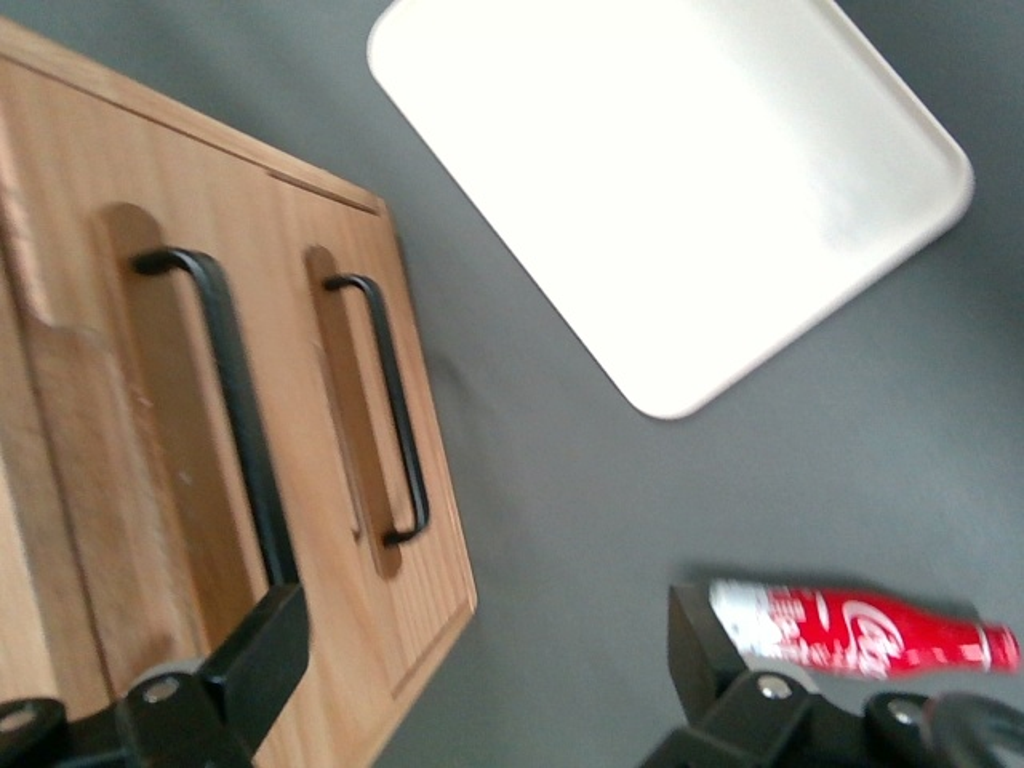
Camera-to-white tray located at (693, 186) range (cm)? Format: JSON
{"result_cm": 44.2}

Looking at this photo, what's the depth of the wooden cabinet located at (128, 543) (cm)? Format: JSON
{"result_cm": 21.0}

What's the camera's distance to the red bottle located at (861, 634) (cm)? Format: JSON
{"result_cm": 40.8}

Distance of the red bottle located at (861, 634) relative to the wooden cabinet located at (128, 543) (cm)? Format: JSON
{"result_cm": 42.8}

